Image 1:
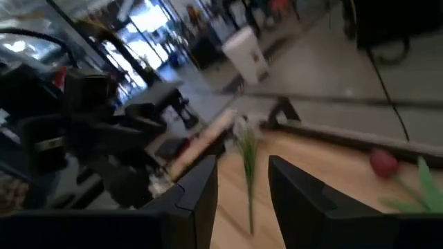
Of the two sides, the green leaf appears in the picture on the right.
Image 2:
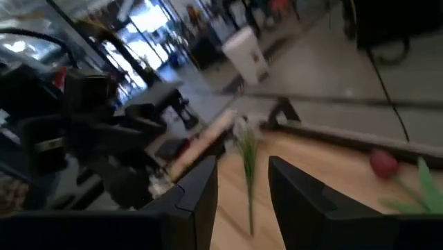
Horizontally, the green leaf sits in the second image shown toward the right.
